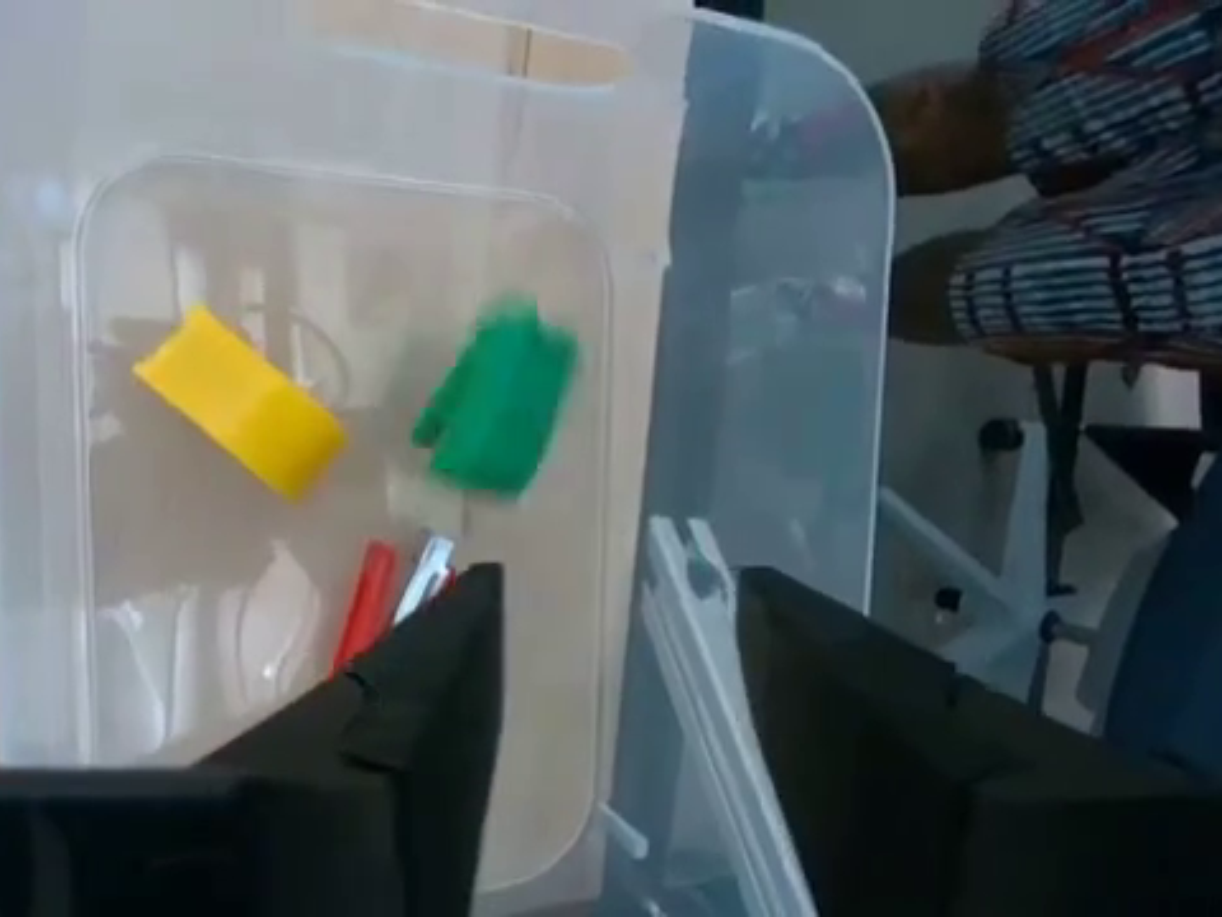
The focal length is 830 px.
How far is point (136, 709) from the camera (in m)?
0.174
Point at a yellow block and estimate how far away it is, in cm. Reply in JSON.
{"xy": [207, 370], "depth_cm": 15.3}
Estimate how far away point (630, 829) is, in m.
0.217
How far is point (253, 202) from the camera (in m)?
0.173
